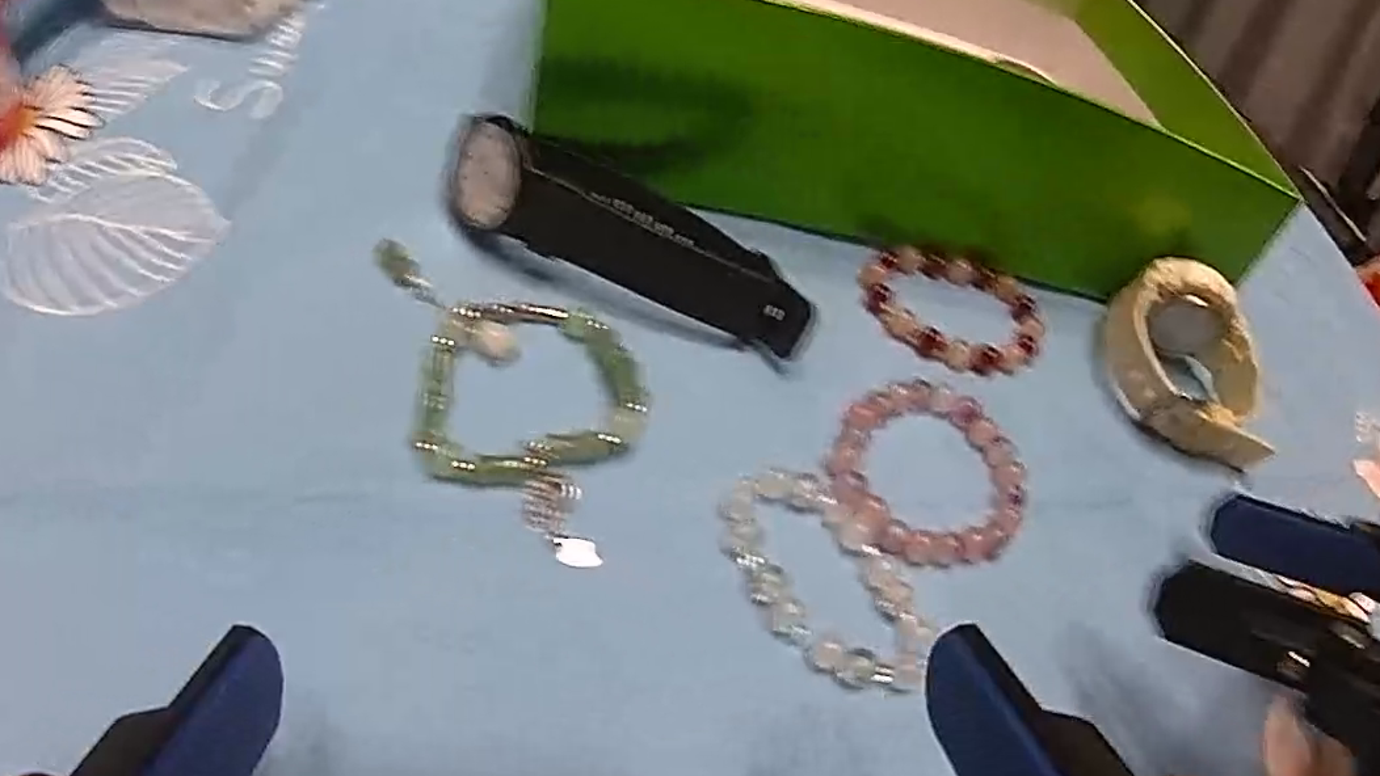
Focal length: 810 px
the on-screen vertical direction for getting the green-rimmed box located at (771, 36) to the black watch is down
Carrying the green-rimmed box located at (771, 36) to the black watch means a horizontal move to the left in the frame.
